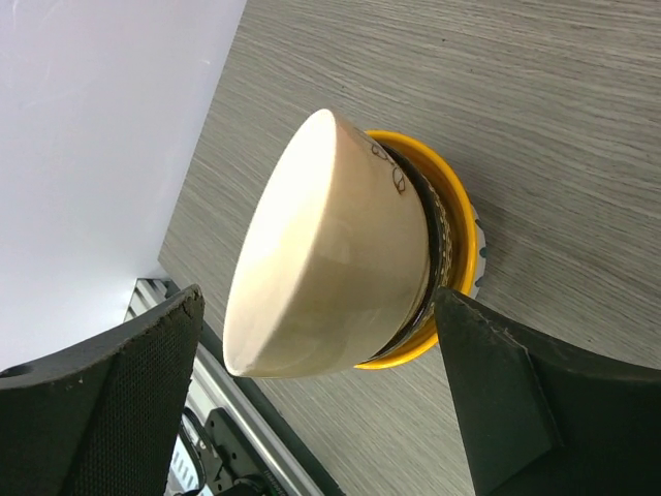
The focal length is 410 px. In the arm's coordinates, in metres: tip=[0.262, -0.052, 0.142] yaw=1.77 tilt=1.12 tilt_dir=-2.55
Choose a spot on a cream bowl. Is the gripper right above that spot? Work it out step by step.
Cream bowl: pixel (331, 258)
Spot straight below the gripper: (454, 297)
Gap right in the picture ≈ 0.016 m, ignoring height (the point only appears left of the landing spot because of the viewpoint)
Gap up in the picture ≈ 0.013 m
Picture right, in the arm's axes = (cos(yaw), sin(yaw)) = (cos(1.77), sin(1.77)) = (-0.198, 0.980)
Picture up, in the arm's axes = (-sin(yaw), cos(yaw)) = (-0.980, -0.198)
Move = gap right · picture right + gap up · picture up = 0.016 · (-0.198, 0.980) + 0.013 · (-0.980, -0.198) = (-0.016, 0.013) m
New position = tip + move = (0.262, -0.052) + (-0.016, 0.013) = (0.246, -0.039) m
Distance to move = √((-0.016)² + 0.013²) = 0.021 m
Lined up (within 0.02 m)? 0.021 ≥ 0.02, so no
